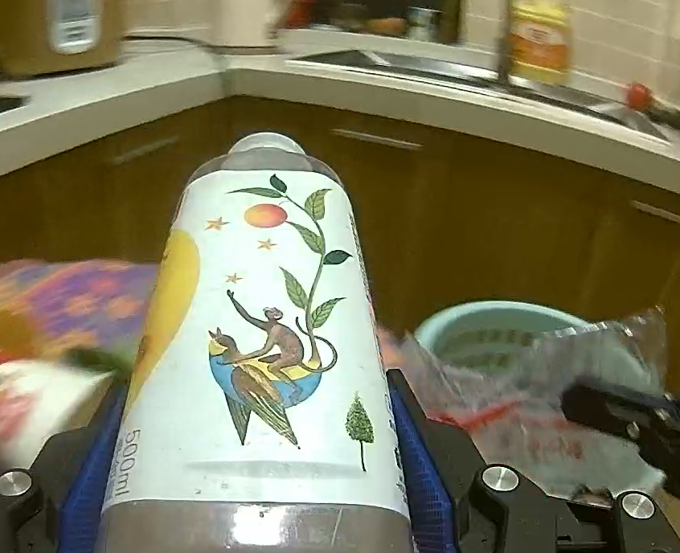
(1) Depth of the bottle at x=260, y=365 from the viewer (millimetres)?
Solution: 92 mm
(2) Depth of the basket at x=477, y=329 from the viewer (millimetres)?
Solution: 517 mm
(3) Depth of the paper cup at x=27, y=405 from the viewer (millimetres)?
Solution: 205 mm
